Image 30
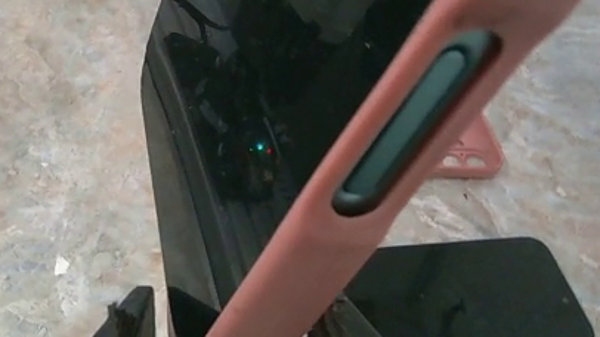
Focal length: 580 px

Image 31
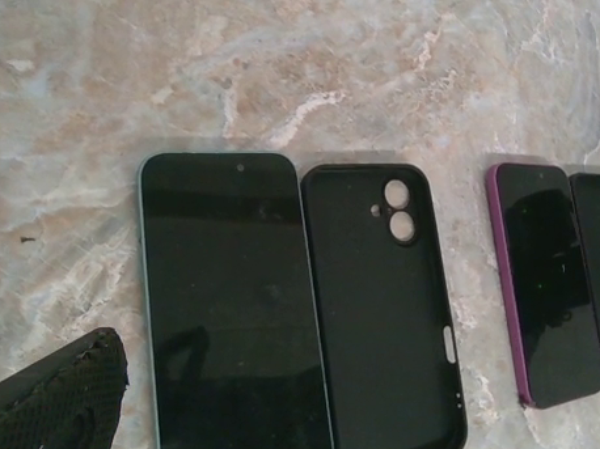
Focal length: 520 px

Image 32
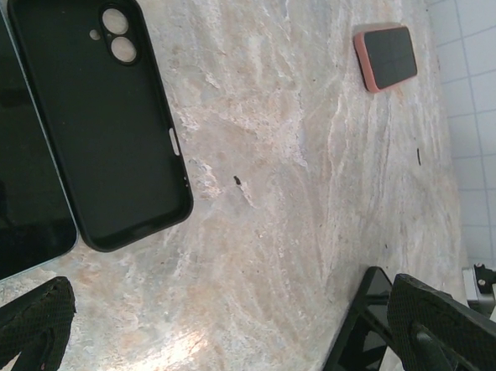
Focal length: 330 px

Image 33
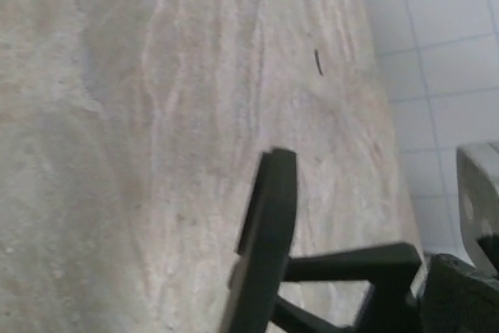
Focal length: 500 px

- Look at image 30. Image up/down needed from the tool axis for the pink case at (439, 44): up
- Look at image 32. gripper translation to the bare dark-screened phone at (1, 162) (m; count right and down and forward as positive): [-0.11, -0.01, 0.07]
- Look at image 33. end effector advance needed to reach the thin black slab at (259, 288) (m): 0.03
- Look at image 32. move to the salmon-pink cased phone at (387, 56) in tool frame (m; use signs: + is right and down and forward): [0.20, -0.02, 0.37]
